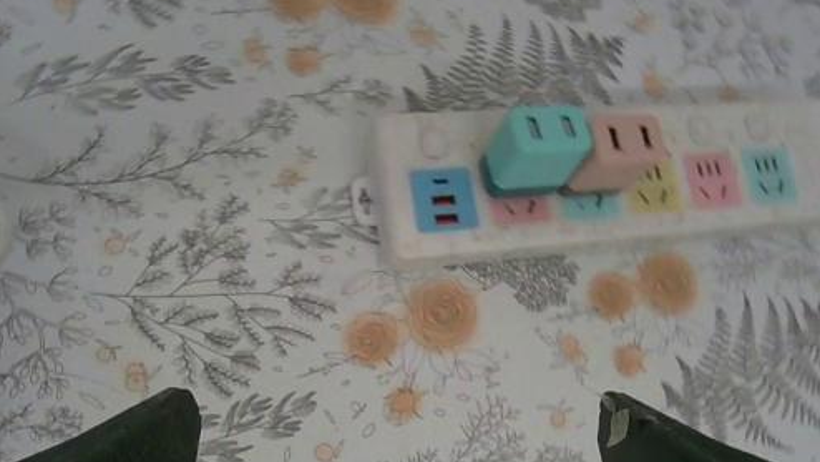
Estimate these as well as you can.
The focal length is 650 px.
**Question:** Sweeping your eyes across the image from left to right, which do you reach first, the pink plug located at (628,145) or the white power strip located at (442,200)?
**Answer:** The white power strip

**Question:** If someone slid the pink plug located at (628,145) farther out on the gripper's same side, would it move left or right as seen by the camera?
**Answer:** Right

